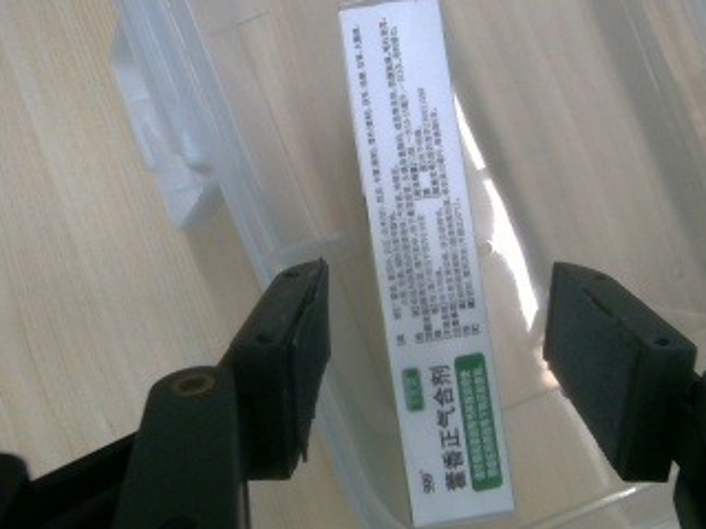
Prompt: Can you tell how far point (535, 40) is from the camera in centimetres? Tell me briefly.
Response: I'd say 21.6 cm.

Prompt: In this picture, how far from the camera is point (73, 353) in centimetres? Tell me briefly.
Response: It's roughly 23.3 cm from the lens.

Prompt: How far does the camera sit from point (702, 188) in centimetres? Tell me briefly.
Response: About 20.9 cm from the camera.

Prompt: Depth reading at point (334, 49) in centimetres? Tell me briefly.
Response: Around 22.4 cm.

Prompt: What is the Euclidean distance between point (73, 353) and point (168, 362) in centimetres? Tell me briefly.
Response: About 4.5 cm.

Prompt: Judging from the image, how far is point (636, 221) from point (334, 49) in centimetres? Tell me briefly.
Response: Somewhere around 16.2 cm.

